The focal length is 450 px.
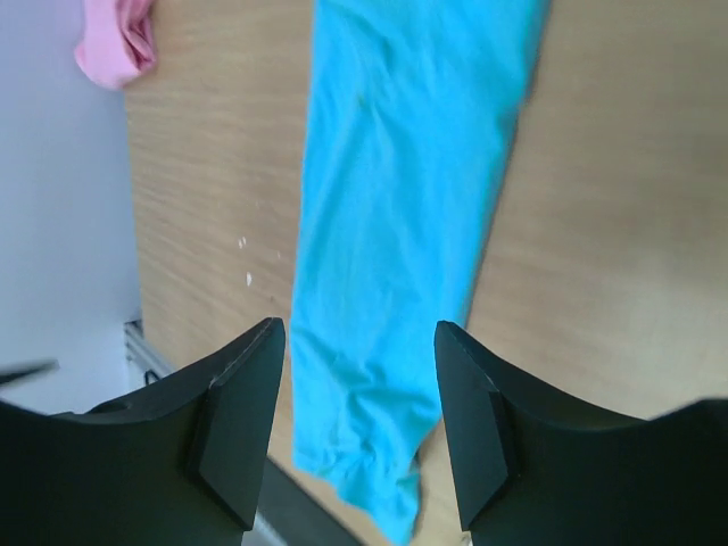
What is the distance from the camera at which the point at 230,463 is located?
0.090 m

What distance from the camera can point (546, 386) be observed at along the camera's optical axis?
0.088 meters

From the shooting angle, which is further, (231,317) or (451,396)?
(231,317)

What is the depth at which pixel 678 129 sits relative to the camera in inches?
8.50

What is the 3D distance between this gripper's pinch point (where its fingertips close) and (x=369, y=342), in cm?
23.9

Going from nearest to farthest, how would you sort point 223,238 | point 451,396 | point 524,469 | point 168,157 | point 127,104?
point 524,469, point 451,396, point 223,238, point 168,157, point 127,104

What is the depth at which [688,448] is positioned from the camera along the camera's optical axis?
0.038 m

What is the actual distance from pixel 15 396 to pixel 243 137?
650 mm

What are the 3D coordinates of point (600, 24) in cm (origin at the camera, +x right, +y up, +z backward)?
(12.3, 13.0, -23.1)

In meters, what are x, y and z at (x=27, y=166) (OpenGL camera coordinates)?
(-0.513, 0.161, -0.669)

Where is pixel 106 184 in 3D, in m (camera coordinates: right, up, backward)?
(-0.443, 0.150, -0.754)

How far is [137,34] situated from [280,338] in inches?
22.90

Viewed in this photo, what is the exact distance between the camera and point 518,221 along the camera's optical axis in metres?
0.281

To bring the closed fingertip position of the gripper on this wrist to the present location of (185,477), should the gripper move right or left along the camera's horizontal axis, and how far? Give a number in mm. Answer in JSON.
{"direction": "left", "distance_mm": 25}

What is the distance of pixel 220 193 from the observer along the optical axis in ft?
1.729

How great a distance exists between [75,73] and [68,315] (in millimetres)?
401

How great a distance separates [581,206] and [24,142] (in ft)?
2.521

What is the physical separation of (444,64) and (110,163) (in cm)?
67.1

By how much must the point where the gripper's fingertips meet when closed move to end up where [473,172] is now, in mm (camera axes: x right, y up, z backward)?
(72, 82, -135)

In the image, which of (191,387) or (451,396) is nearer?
(191,387)

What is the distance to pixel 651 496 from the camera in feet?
0.140

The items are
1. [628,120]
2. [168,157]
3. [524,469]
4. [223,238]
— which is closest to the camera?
[524,469]

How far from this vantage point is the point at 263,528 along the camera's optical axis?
0.588 m

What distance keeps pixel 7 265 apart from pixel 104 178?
0.199 meters

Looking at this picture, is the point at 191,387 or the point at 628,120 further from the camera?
the point at 628,120

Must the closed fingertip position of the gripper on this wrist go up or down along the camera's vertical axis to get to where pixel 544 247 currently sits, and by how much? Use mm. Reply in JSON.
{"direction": "up", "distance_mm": 33}

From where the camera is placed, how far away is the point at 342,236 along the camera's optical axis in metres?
0.387
